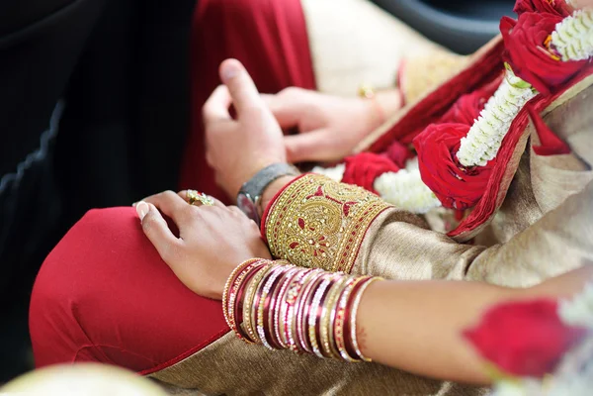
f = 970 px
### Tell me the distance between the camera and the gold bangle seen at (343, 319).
0.788 m

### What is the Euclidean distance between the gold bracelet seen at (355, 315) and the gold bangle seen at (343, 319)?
0.011 m

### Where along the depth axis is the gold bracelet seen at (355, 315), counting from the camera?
0.785 m

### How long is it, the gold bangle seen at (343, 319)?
0.064 m

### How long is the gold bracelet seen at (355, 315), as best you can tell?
0.063 m

